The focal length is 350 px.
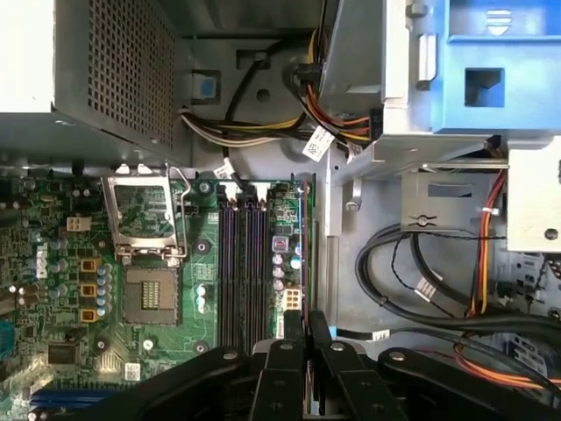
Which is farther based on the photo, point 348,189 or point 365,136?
point 348,189

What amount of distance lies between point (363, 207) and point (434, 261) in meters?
0.07

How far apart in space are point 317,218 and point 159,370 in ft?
0.54

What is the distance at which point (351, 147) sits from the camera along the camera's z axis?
22.1 centimetres

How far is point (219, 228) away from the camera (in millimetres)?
249

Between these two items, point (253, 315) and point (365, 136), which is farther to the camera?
point (253, 315)

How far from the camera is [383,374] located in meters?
0.10

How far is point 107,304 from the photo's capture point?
0.838ft

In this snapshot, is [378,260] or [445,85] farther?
[378,260]

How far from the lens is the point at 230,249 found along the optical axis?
0.25 metres

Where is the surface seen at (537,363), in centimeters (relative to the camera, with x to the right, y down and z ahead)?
(17.0, 9.9, 22.7)

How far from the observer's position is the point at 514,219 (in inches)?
4.09

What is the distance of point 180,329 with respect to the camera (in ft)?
0.84

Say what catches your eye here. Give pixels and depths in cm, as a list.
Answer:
- green board (149, 307): 25.6 cm

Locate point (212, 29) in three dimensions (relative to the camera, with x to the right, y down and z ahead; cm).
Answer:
(-5.0, -13.6, 25.4)

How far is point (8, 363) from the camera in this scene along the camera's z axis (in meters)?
0.26

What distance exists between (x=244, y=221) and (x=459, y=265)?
165mm

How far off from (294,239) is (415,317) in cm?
10.0
